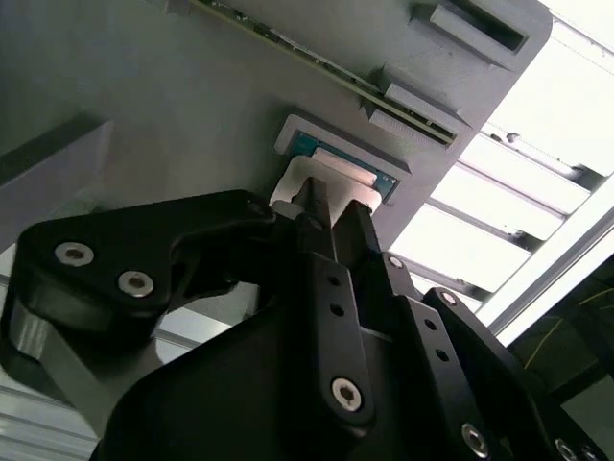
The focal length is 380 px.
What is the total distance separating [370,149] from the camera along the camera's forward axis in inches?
6.27

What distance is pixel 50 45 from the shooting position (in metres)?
0.15

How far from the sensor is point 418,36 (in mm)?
141

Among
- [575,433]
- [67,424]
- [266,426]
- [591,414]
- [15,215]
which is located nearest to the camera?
[266,426]

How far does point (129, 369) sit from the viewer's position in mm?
65

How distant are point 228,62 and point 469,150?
111 mm

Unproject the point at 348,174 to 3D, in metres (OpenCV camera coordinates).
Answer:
(0.018, -0.023, 0.159)

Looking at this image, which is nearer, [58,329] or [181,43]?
[58,329]

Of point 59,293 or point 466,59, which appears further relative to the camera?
point 466,59

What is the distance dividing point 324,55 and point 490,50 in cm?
5.9

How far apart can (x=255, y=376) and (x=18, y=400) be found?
12.95 inches

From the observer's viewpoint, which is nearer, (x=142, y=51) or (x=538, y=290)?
(x=142, y=51)

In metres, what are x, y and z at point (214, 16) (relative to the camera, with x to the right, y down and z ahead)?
(-0.034, -0.080, 0.142)

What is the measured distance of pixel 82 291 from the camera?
0.06 m

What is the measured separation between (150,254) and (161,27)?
109 mm

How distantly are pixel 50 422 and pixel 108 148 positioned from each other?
0.27 metres

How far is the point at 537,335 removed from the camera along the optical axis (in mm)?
1343

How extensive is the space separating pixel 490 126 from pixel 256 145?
0.10 metres

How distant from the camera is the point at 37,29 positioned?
0.481 ft

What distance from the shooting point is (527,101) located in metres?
0.16

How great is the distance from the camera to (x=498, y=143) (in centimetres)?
16.9

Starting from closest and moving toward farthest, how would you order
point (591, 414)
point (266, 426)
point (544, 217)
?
point (266, 426)
point (544, 217)
point (591, 414)

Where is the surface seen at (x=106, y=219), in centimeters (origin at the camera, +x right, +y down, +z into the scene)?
(-4.2, -0.2, 7.9)
